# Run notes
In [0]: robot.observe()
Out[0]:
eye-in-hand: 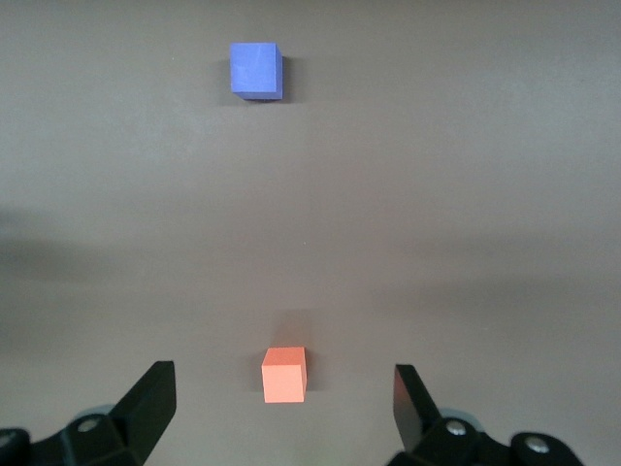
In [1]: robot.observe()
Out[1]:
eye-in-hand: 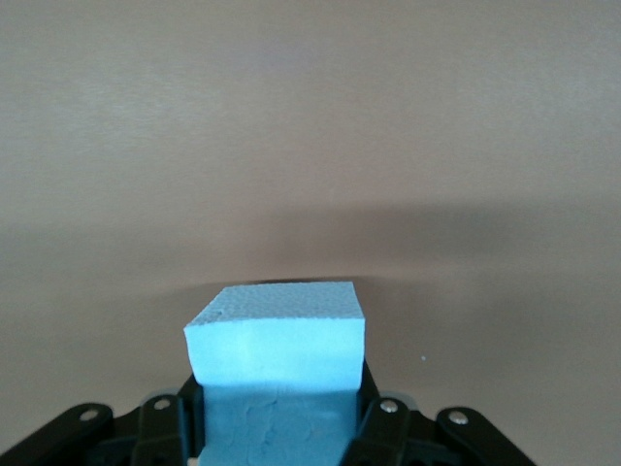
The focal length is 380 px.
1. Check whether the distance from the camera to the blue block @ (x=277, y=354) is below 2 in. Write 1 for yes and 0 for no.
0
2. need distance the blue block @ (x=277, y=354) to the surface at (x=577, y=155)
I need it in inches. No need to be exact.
7 in
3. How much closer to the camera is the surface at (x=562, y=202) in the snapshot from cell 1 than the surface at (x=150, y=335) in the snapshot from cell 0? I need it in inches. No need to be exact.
17 in
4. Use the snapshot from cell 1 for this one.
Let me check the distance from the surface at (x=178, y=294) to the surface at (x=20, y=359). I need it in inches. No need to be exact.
4 in
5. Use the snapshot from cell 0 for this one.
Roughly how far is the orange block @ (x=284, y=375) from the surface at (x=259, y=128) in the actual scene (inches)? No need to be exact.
15 in
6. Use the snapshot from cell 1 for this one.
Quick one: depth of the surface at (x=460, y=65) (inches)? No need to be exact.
7 in
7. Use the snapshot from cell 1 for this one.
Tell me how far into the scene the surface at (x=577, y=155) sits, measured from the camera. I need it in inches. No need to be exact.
8 in
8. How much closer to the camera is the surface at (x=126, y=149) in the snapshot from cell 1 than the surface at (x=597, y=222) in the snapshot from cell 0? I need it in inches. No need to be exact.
15 in
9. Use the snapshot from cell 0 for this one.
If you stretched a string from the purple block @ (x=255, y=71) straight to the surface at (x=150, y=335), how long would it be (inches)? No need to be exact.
18 in
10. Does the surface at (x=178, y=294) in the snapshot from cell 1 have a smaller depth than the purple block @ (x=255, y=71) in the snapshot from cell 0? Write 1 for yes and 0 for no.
1
